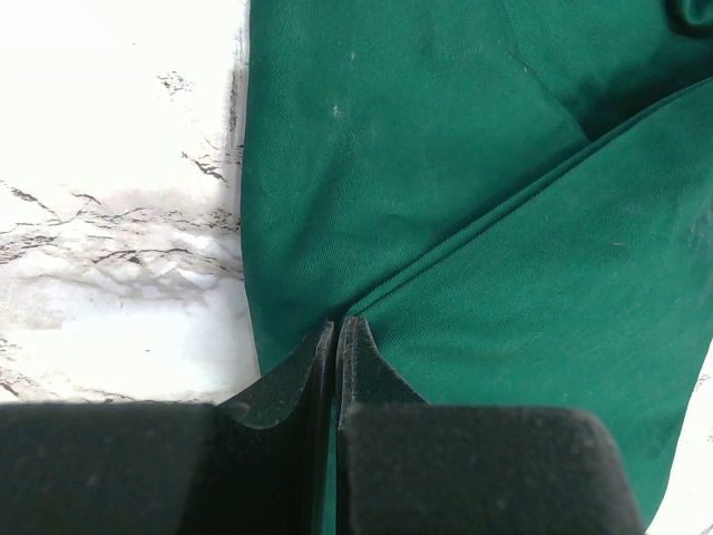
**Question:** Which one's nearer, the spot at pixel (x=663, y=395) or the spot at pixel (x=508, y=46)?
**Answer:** the spot at pixel (x=508, y=46)

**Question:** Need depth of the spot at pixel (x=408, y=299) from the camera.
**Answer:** approx. 18 centimeters

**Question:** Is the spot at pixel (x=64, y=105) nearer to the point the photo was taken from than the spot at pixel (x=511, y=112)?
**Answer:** yep

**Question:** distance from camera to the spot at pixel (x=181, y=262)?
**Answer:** approx. 16 centimeters

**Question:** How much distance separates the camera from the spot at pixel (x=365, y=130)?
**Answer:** approx. 17 centimeters

